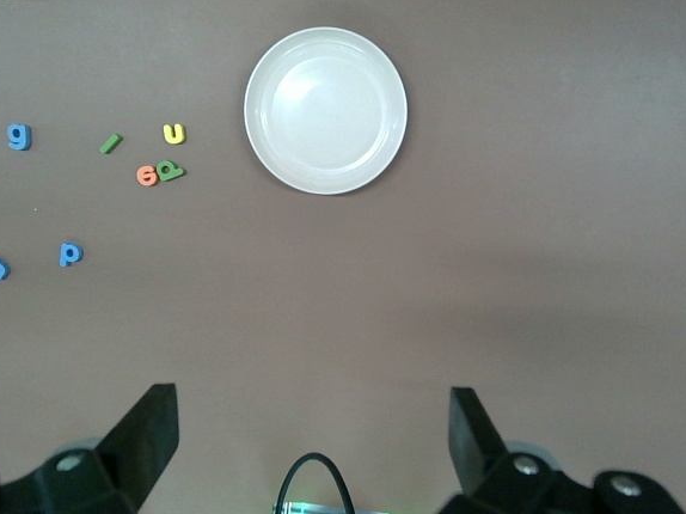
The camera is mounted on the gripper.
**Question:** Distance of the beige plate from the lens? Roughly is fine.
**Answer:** Close to 58 centimetres.

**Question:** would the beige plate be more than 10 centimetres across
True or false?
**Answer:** True.

